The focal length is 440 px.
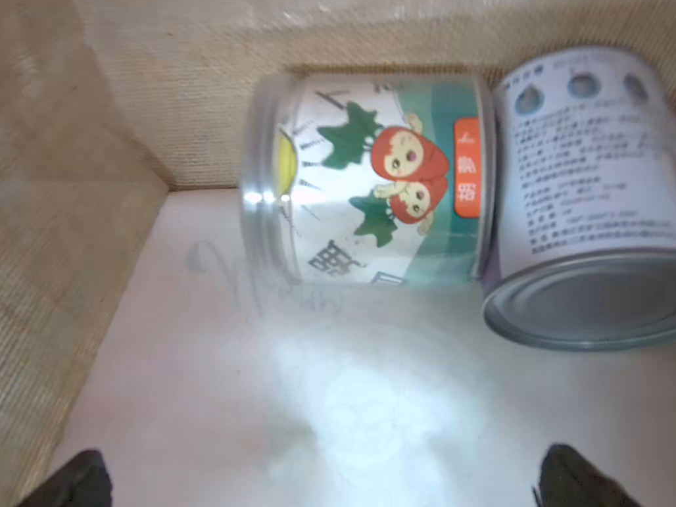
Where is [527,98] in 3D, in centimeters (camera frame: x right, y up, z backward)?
(6.7, 5.1, -15.5)

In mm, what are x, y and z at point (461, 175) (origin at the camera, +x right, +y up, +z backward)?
(42, 25, -153)

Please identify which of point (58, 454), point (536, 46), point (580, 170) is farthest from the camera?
point (58, 454)

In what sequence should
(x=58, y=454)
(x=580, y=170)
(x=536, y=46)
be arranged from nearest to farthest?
(x=580, y=170), (x=536, y=46), (x=58, y=454)

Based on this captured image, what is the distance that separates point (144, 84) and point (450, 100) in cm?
12.8

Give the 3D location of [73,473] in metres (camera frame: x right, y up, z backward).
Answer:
(-0.051, -0.039, -0.086)

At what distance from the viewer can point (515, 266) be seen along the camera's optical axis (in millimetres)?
151

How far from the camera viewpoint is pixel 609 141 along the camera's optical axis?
0.145 metres

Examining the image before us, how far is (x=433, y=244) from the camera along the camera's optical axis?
0.536ft

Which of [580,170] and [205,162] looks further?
[205,162]

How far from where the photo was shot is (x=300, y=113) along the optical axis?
15.1 cm

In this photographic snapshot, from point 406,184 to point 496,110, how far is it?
4.4 cm

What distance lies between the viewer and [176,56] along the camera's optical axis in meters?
0.172

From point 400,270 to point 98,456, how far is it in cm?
11.3

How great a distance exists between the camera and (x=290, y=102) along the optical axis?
153 mm

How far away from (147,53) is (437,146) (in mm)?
121

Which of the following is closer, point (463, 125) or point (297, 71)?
point (463, 125)

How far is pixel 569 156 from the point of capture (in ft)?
0.481

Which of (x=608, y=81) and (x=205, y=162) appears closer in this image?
(x=608, y=81)

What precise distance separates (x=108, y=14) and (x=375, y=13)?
0.100 meters

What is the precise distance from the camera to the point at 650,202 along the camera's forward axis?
142 mm

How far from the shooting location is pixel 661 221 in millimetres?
141

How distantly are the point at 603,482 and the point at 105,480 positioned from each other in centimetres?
9.9
